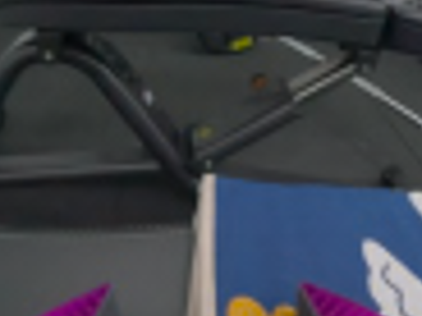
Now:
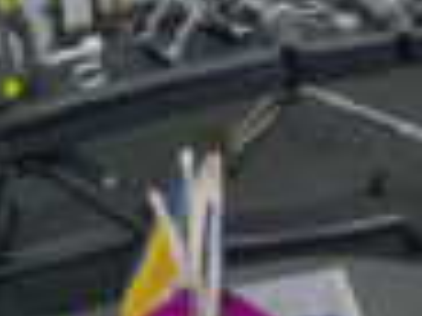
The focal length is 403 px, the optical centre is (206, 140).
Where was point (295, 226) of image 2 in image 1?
hidden
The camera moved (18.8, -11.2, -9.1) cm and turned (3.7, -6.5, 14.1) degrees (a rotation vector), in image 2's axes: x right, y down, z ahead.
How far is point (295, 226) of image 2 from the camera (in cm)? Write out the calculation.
Same point in image 1: hidden, so can't triangulate
Estimated depth: about 103.6 cm
